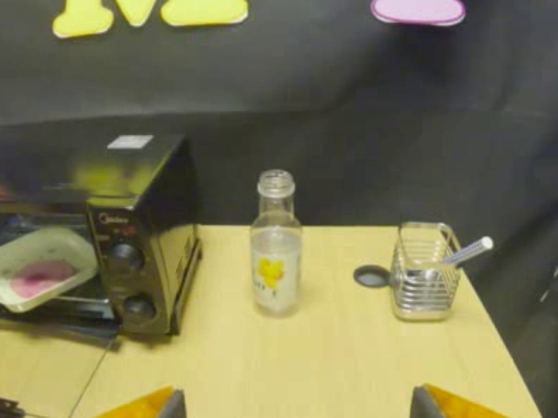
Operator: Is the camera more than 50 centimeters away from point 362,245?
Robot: yes
